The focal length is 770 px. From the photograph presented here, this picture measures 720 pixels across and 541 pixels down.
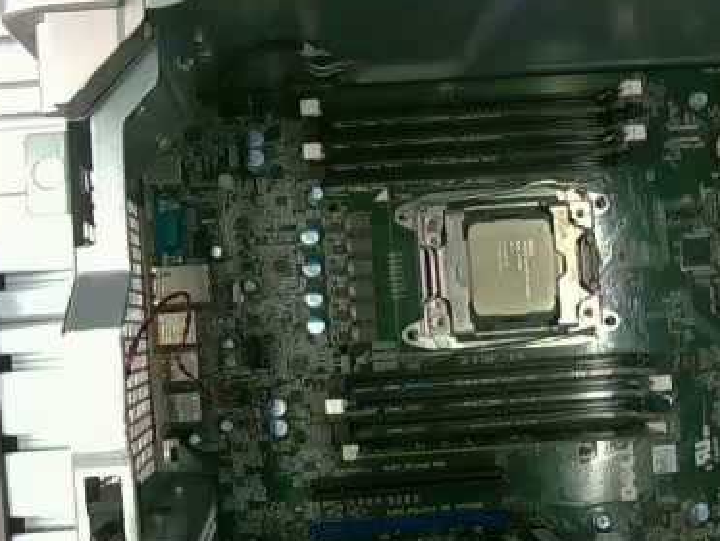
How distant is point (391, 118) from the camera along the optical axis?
0.364m

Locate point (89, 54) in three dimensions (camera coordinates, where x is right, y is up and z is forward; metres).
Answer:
(-0.075, 0.060, 0.208)

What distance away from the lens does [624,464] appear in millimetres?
363

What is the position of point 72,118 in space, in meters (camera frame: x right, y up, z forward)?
(-0.084, 0.044, 0.218)

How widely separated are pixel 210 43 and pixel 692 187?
236mm

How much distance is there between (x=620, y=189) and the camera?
14.66 inches

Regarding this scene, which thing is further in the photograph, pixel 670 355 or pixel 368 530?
pixel 670 355

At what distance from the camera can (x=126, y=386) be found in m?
0.201

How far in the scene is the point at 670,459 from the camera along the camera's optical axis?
0.366m

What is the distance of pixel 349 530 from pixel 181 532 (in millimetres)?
108

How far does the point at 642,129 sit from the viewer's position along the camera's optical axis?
35.6cm

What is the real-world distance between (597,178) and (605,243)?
0.102ft

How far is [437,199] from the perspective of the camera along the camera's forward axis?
1.191 ft

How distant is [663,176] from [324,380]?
18.8 centimetres

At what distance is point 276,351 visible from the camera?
1.157 ft

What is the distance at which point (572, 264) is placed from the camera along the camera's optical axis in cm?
36.3

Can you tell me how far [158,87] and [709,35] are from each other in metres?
0.243

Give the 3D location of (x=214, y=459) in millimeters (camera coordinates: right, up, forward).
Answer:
(-67, -87, 347)

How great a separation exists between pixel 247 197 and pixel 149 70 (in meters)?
0.137
